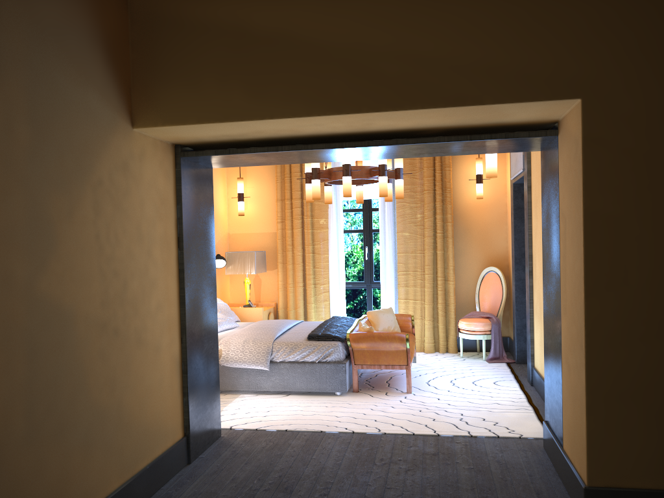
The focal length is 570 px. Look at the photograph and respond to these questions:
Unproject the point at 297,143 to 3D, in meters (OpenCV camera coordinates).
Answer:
(-0.24, -0.82, 4.00)

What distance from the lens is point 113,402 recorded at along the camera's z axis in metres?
3.11

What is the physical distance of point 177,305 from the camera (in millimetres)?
3905

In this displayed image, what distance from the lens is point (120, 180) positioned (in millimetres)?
3226

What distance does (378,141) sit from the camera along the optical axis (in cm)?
368

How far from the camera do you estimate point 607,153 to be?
9.60 feet

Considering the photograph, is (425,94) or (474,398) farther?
(474,398)

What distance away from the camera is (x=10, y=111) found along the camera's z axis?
2.39m

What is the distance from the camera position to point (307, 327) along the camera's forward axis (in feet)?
21.2

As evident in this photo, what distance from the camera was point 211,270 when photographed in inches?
173

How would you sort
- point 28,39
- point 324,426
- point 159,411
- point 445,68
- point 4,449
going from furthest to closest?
point 324,426 → point 159,411 → point 445,68 → point 28,39 → point 4,449

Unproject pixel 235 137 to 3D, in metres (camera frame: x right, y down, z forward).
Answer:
(-0.63, -0.80, 3.71)

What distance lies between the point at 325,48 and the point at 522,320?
4758mm

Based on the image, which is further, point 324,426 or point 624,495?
point 324,426

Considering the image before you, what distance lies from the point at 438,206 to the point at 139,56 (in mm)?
4946

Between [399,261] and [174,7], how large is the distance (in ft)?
16.5

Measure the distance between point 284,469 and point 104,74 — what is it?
8.75ft

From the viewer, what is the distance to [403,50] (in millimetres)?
3088

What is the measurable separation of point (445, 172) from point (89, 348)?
18.6 feet

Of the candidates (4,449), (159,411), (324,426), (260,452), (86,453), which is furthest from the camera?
(324,426)

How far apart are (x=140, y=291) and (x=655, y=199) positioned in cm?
286

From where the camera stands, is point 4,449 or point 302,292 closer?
point 4,449

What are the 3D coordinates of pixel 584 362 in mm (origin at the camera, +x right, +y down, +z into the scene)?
(1312, 528, 2987)
